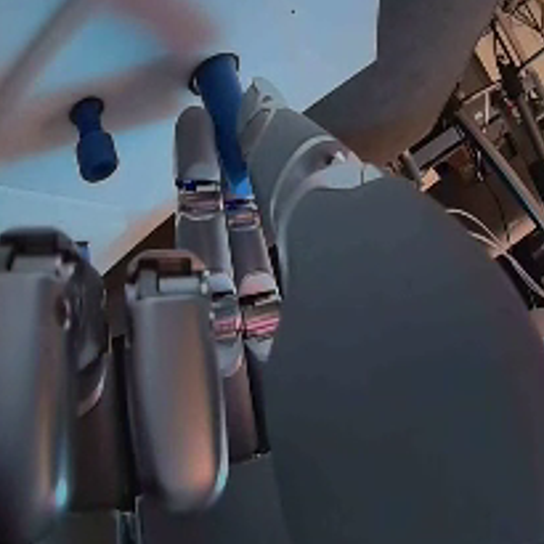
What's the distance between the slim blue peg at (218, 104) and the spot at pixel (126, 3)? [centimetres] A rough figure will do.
5 centimetres or so.
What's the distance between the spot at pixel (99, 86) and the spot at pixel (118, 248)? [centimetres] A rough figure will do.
14 centimetres or so.
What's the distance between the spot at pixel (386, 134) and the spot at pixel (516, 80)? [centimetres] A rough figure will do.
37 centimetres or so.
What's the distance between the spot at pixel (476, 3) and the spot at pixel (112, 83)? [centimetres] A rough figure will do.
26 centimetres or so.
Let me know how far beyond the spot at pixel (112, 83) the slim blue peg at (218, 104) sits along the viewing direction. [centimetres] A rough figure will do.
It's 2 centimetres deeper.
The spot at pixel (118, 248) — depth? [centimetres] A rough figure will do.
Depth: 23 centimetres.
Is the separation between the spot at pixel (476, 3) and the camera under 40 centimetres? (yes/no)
Yes
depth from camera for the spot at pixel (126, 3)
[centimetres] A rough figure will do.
Close to 8 centimetres.
